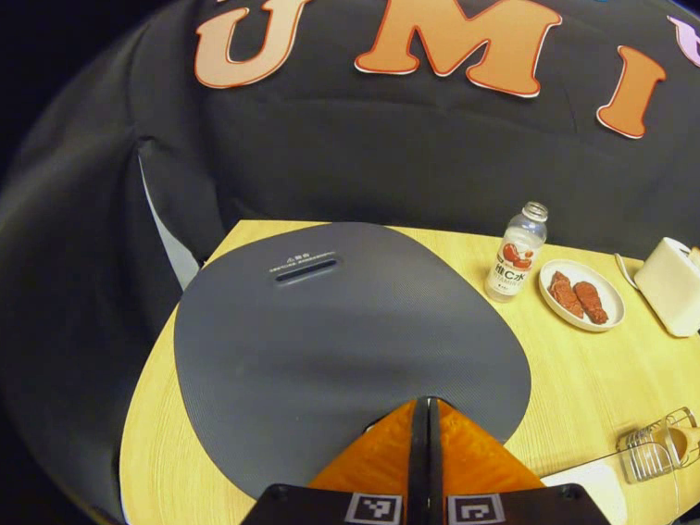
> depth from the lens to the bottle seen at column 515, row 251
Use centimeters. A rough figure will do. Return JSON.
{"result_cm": 39}
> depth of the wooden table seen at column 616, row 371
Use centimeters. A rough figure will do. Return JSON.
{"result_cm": 30}
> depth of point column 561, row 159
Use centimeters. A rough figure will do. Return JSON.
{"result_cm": 49}
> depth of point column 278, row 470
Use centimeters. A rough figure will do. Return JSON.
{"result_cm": 11}
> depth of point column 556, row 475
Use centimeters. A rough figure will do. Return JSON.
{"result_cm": 19}
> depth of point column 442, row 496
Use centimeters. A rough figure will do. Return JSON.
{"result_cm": 6}
